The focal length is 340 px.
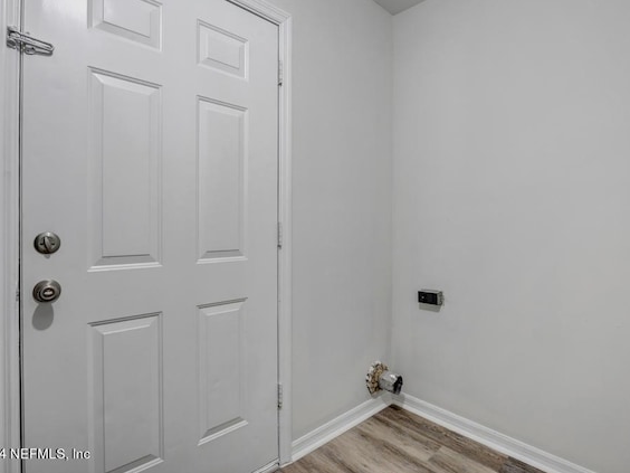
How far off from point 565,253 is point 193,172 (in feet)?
5.58

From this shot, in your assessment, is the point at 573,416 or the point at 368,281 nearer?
the point at 573,416

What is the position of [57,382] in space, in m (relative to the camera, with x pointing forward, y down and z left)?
(1.09, 0.46, 0.80)

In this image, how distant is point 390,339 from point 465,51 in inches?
70.4

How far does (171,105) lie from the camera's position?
4.29 feet

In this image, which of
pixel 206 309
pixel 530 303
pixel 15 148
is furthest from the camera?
pixel 530 303

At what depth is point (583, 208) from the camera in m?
1.54

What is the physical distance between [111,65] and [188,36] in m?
0.33

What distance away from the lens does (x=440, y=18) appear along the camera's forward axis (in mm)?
2031

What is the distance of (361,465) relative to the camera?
1644mm

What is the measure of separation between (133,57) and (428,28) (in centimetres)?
171

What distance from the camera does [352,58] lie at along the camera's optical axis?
199 cm

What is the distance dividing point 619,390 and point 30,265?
7.46ft

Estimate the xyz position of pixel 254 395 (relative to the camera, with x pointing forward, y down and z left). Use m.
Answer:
(1.56, 0.72, 0.27)

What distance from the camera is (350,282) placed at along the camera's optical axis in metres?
2.01

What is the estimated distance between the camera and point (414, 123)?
2.16m

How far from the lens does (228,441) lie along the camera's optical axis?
4.85 ft

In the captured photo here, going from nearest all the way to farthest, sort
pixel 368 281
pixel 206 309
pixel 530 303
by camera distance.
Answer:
pixel 206 309
pixel 530 303
pixel 368 281

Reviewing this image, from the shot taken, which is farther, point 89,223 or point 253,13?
point 253,13

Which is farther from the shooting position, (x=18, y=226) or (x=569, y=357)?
(x=569, y=357)

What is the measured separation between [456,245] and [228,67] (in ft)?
4.91

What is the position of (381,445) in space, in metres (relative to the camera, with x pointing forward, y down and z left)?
(1.80, 1.10, -0.35)

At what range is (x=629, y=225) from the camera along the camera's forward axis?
4.70 feet
